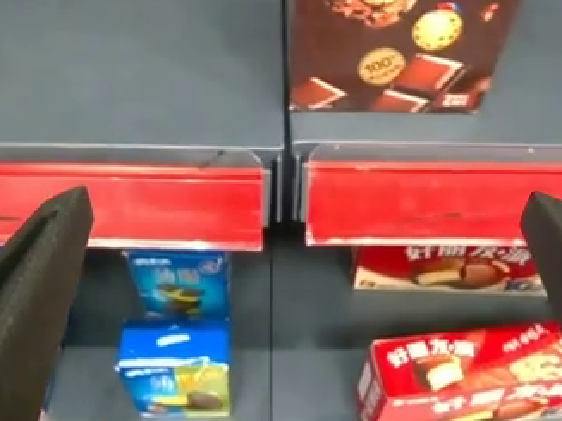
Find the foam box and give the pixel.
not in this picture
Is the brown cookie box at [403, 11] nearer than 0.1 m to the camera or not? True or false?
false
